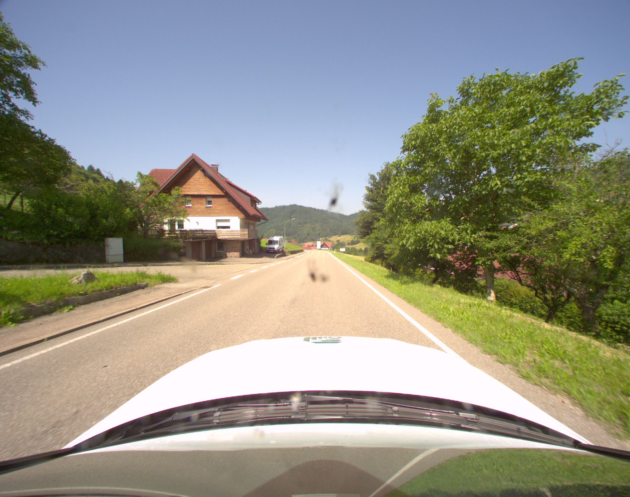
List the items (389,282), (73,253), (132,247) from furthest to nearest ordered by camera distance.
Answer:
(132,247), (73,253), (389,282)

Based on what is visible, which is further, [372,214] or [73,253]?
[372,214]

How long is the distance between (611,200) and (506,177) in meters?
2.18

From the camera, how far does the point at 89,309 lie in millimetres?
5822

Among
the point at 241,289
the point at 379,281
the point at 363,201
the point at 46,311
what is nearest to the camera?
the point at 46,311

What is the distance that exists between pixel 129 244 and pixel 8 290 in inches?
427

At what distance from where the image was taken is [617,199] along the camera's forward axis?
18.6 feet

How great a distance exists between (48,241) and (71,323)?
10010 millimetres

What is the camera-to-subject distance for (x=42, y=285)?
5.78 m

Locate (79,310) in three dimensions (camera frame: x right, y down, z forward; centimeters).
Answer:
(-585, 154, 575)

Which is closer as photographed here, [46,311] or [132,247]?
[46,311]

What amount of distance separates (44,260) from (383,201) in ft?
75.6

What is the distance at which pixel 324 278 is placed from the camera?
36.7ft

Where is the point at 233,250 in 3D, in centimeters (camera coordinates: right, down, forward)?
(-1041, 39, 2859)

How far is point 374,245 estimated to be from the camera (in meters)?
22.5

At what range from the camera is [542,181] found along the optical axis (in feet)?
22.3

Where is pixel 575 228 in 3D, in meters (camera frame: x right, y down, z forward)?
(5.23, -0.37, 4.80)

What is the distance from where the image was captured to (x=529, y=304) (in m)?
20.6

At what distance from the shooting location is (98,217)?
13.0 m

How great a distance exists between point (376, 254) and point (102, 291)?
1927 cm

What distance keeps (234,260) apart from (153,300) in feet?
61.0

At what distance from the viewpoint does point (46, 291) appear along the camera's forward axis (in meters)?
5.57

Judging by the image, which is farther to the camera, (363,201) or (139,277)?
(363,201)
